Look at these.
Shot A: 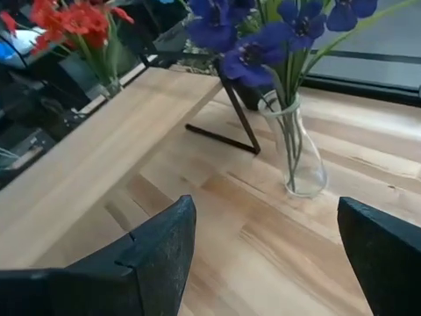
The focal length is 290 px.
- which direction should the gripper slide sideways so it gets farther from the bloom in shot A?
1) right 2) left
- 2
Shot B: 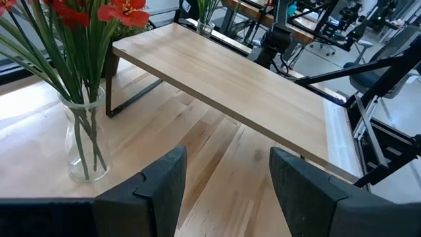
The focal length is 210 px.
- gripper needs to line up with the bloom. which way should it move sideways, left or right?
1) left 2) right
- 1
